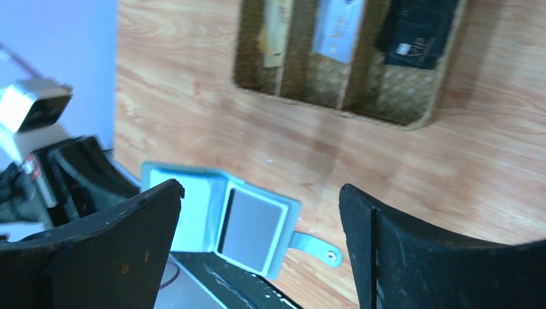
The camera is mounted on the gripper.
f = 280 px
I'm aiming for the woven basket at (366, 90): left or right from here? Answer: Should be right.
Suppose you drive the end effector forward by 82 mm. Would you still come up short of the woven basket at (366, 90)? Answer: Yes.
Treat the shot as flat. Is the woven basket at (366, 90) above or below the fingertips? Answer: In the shot, the woven basket at (366, 90) is above the fingertips.
